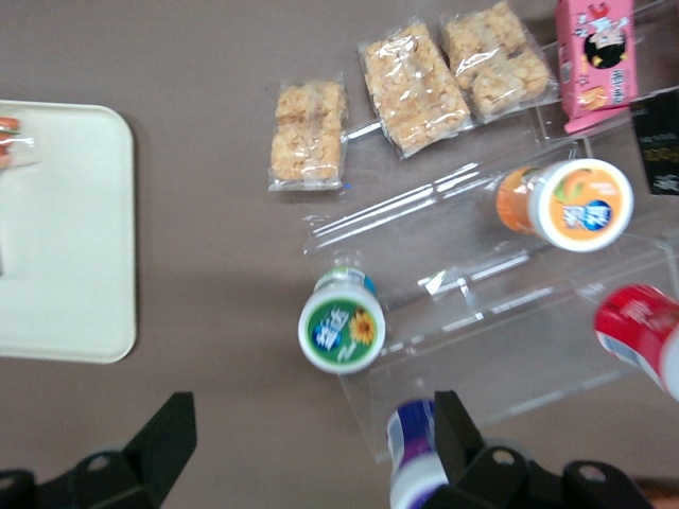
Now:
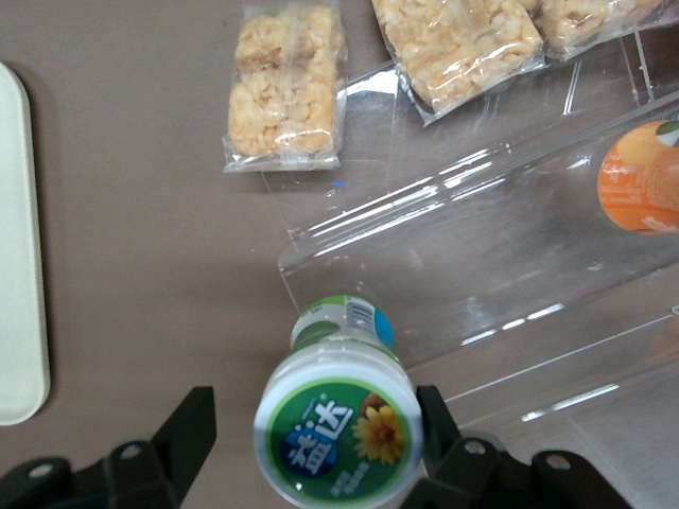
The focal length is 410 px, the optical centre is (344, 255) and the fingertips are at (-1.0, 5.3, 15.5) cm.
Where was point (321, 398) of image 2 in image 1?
[333, 307]
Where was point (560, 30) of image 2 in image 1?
[482, 105]
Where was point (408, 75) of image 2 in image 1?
[388, 129]
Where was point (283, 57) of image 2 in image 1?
[307, 116]
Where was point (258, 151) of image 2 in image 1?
[290, 177]
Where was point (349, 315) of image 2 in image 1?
[349, 276]
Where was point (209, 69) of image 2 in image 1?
[255, 119]
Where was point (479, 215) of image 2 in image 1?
[428, 220]
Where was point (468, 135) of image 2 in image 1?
[427, 167]
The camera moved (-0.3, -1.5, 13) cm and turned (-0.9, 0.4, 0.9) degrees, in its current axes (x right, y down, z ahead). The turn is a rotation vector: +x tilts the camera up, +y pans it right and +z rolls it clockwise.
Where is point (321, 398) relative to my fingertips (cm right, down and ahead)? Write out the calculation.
Match in image 1: (333, 307)
Lens distortion: small
With the camera's turn undone = (333, 307) rotated by (0.9, -0.4, -0.9) degrees = (331, 301)
Disparity in y = 301 − 398 = -97 px
Pixels from centre = 301 − 255 = 46 px
Depth = (focal length × move down − pixels from centre × move ahead) ÷ disparity = (410 × (-1.5) − 46 × 13) ÷ (-97) = (-615 − 598) ÷ (-97) = -1213 ÷ (-97) = 12.5 cm
Right of the camera = (x − centre x) × depth ÷ focal length = (321 − 344) × 12.5 ÷ 410 = -0.7 cm
Down from the camera = (y − centre y) × depth ÷ focal length = (398 − 255) × 12.5 ÷ 410 = 4.4 cm
Offset = (right, down, depth) − fingertips = (-0.7, 4.4, 12.5) − (-1.0, 5.3, 15.5) = (0.3, -0.9, -3.0) cm
Between the fingers? maybe
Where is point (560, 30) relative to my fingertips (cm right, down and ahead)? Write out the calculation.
Match in image 1: (482, 105)
Lens distortion: small
With the camera's turn undone = (482, 105) rotated by (0.9, -0.4, -0.9) degrees = (477, 96)
Disparity in x = 477 − 560 = -83 px
Pixels from centre = 477 − 344 = 133 px
Depth = (focal length × move right − pixels from centre × move ahead) ÷ disparity = (410 × (-0.3) − 133 × 13) ÷ (-83) = (-123 − 1729) ÷ (-83) = -1852 ÷ (-83) = 22.3 cm
Right of the camera ≈ 11.9 cm
Down from the camera ≈ -12.4 cm
Offset = (right, down, depth) − fingertips = (11.9, -12.4, 22.3) − (-1.0, 5.3, 15.5) = (12.9, -17.7, 6.8) cm
Between the fingers? no
